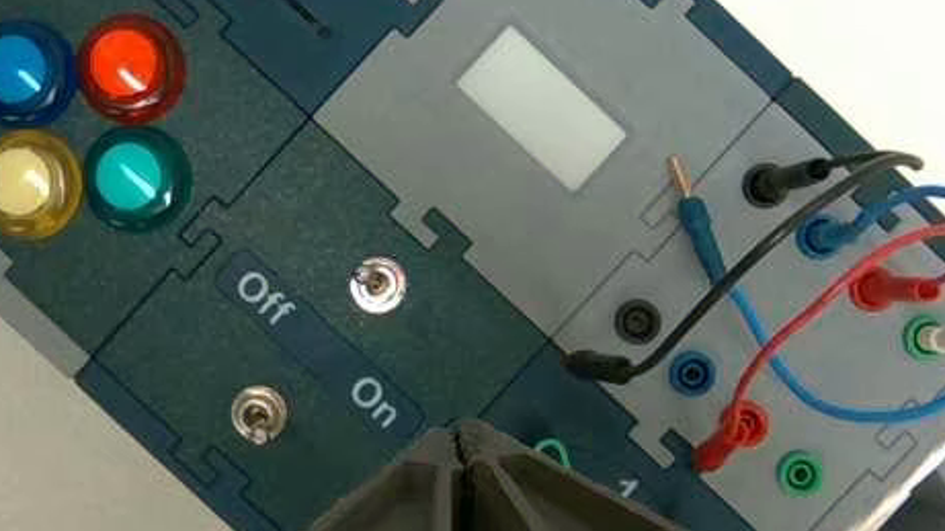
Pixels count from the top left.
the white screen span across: 2.5 cm
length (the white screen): 4.9 cm
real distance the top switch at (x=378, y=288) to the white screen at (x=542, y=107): 7.3 cm
